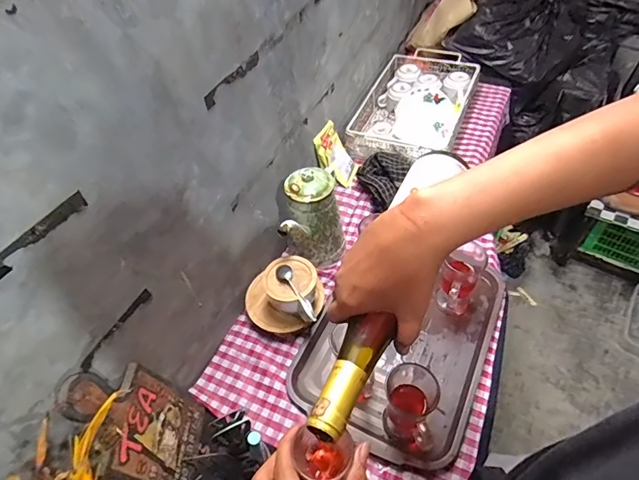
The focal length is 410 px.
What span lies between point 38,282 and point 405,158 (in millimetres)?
813

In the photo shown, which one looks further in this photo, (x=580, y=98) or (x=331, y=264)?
(x=580, y=98)

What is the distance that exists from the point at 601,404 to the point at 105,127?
1.65 m

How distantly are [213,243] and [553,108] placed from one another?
45.05 inches

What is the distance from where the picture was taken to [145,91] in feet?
1.58

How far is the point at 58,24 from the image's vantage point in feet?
1.21

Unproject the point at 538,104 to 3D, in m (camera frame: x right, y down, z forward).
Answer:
(0.685, -0.425, 1.287)

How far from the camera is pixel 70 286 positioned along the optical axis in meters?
0.46

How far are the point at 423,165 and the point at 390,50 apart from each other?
949 mm

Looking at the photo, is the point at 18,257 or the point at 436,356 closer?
the point at 18,257

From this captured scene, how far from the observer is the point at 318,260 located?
0.89 m

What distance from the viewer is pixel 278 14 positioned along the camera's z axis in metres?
0.68

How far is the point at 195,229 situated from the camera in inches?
24.83

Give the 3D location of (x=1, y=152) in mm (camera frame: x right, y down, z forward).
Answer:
(-275, -76, 355)

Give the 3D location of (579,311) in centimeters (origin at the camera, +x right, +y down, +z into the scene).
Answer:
(102.8, 28.2, 162.6)

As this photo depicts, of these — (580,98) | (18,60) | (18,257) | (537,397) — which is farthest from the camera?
(537,397)

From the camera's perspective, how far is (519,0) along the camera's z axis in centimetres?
127.8

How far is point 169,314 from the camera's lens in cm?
64.3

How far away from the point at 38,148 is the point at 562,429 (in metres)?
1.59

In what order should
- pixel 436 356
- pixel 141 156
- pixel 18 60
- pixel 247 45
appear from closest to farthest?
pixel 18 60, pixel 141 156, pixel 247 45, pixel 436 356

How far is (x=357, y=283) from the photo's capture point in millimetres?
336

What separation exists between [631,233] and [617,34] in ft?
2.48

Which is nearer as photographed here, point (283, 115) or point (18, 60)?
point (18, 60)
